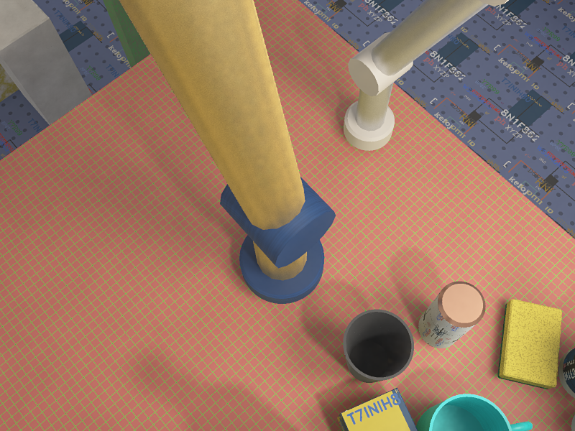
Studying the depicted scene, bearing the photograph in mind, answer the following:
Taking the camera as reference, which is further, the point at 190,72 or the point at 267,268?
the point at 267,268

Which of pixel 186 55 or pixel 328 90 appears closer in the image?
pixel 186 55

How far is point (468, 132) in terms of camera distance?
190.3 cm

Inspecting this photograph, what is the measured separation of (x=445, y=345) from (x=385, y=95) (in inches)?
12.97

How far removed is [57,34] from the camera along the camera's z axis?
164.6 cm

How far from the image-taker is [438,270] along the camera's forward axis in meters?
0.853

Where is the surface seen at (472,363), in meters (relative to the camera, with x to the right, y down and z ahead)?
(0.237, 0.189, 0.806)

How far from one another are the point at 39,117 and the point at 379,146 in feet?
4.566

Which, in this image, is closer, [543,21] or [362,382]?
[362,382]

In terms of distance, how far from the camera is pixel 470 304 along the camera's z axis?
0.698m

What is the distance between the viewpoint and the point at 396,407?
71.8cm

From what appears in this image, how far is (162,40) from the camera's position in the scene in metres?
0.318

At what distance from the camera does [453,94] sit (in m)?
1.955

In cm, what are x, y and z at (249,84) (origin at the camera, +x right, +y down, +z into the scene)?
(-2.3, -7.9, 37.9)

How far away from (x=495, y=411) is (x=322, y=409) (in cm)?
20.9

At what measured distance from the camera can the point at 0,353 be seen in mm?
823

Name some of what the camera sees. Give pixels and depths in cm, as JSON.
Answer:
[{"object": "cup", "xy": [377, 345], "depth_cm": 81.2}, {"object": "sponge", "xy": [530, 344], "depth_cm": 78.7}]

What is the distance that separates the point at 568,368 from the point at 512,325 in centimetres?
8.0
